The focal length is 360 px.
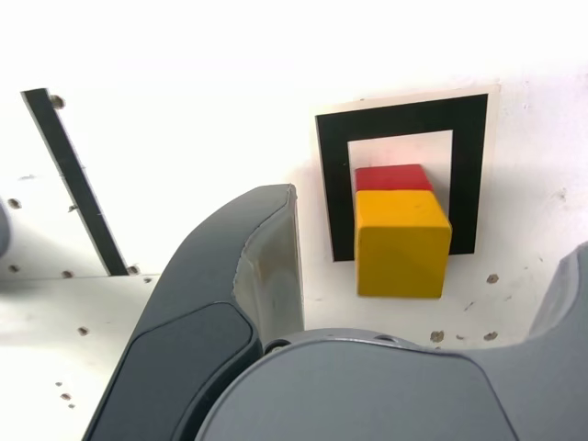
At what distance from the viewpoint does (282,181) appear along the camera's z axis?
24.0cm

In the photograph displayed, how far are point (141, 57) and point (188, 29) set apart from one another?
0.035 metres

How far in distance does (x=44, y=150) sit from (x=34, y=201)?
0.048 m

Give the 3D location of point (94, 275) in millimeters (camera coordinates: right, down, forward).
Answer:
(-167, 46, 302)

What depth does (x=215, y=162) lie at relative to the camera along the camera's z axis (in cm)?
23.9

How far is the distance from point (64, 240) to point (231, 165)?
161mm

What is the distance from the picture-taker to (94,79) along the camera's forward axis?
0.225m

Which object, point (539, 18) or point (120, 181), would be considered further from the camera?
point (120, 181)

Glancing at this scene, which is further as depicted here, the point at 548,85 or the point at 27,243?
the point at 27,243

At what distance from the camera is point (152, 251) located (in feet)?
0.924

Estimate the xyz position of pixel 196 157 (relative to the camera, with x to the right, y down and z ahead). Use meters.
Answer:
(-0.064, -0.043, 0.240)

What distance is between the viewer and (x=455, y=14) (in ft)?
0.602

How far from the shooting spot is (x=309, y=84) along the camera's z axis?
20.9cm

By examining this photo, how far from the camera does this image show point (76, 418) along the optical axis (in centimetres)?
41.1

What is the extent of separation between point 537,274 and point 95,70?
322 mm

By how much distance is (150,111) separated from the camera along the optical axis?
0.753ft

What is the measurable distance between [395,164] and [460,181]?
0.042 meters

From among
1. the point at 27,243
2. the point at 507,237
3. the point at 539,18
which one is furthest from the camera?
the point at 27,243

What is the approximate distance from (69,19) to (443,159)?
9.39 inches

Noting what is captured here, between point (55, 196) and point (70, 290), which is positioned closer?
point (55, 196)

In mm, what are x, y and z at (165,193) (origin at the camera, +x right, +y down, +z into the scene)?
(-90, -20, 256)

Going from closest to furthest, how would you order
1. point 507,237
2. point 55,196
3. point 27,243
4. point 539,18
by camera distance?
point 539,18, point 507,237, point 55,196, point 27,243

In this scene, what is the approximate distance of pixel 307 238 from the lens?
0.258m
